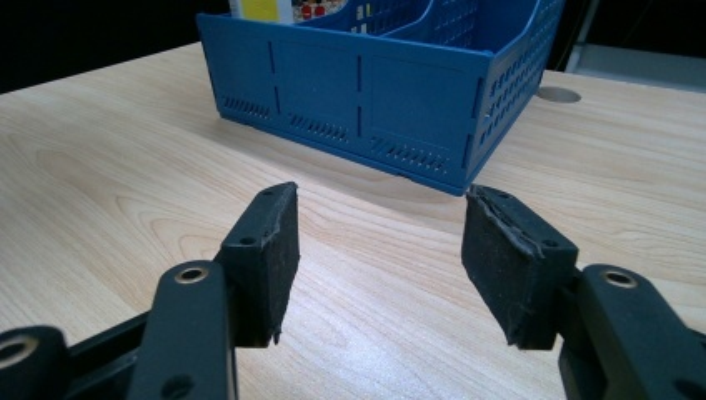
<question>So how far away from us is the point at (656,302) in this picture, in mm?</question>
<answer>That's 61 millimeters.</answer>
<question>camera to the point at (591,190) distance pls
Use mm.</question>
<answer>Roughly 256 millimeters from the viewpoint.</answer>
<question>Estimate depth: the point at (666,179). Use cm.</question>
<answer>Maybe 26.6 centimeters.</answer>
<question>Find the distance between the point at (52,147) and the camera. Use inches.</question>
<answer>Approximately 12.5 inches.</answer>
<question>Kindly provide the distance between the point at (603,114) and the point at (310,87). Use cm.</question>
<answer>Straight line: 29.2 centimeters.</answer>
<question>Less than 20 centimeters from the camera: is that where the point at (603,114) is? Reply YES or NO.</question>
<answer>NO</answer>
